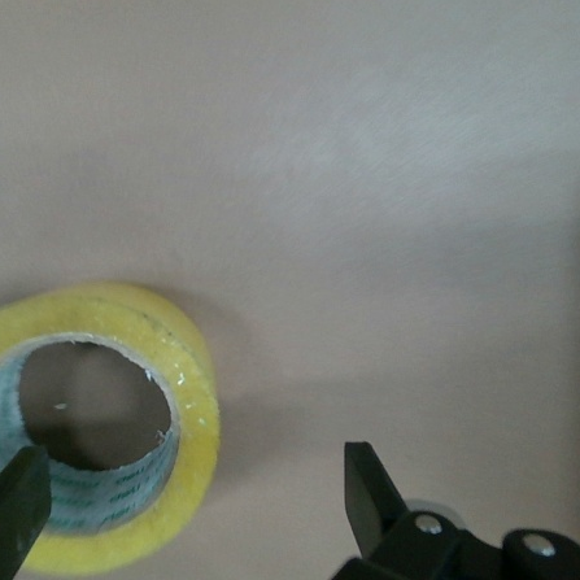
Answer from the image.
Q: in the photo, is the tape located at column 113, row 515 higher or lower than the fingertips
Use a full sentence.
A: In the photo, the tape located at column 113, row 515 appears lower than the fingertips.
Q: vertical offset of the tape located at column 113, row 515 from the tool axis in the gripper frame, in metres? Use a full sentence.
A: The gripper's vertical error to the tape located at column 113, row 515, expressed in its own frame, is 0.042 m down.
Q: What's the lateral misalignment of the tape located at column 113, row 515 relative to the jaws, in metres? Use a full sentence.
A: Compared with the fingertips, the tape located at column 113, row 515 sits off to the side by 0.035 m left.
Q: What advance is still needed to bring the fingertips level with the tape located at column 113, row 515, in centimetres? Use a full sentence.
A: Only counting the approach direction, the tape located at column 113, row 515 is forward of the fingertip plane by 3.1 cm.
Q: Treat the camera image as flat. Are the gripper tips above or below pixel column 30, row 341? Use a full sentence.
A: In the camera image, the gripper tips are below pixel column 30, row 341.
